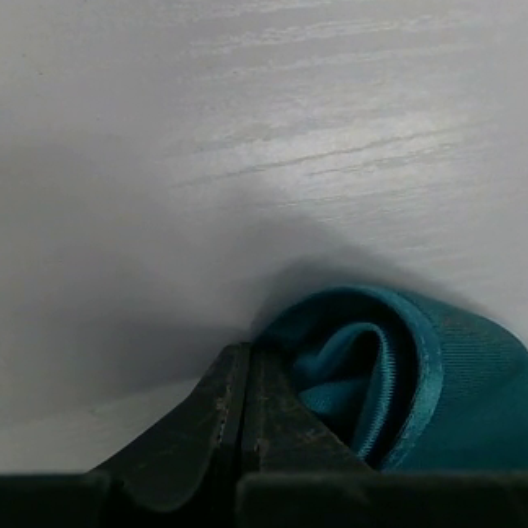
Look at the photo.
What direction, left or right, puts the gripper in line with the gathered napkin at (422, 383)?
right
